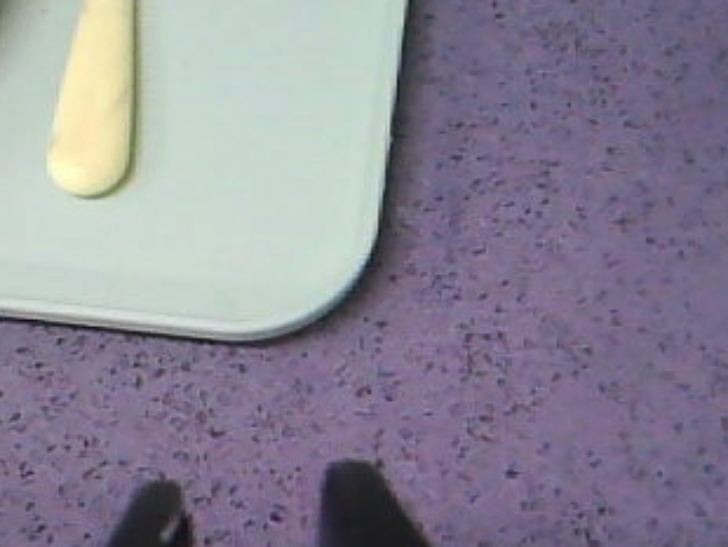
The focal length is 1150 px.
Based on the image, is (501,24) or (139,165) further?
(501,24)

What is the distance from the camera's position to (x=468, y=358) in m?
0.289

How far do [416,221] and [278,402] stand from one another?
6.2 centimetres

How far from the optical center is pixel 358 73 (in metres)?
0.327

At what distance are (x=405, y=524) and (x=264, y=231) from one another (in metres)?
0.207

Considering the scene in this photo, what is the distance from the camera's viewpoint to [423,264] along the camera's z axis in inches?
11.86

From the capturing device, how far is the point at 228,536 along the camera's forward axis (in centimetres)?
26.7

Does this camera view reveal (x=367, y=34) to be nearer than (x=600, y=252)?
No

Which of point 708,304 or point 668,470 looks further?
point 708,304

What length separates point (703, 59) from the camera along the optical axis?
0.331m

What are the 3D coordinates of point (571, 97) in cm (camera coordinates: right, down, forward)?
(5.7, -4.9, 32.6)

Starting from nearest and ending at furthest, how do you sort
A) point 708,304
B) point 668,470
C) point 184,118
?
point 668,470 → point 708,304 → point 184,118

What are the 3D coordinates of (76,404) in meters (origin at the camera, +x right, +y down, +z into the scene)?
(-0.071, 0.033, 0.283)

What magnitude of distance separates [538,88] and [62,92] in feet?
0.438

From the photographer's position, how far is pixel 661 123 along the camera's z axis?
321mm

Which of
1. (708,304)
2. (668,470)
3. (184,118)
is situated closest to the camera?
(668,470)

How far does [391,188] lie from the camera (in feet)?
1.025

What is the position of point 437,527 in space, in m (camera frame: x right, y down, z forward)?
(0.017, 0.058, 0.269)

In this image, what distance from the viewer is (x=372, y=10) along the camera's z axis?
0.338m

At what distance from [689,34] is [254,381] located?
158 mm

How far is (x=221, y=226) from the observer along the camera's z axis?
305 mm

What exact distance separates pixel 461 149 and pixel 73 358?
118 mm
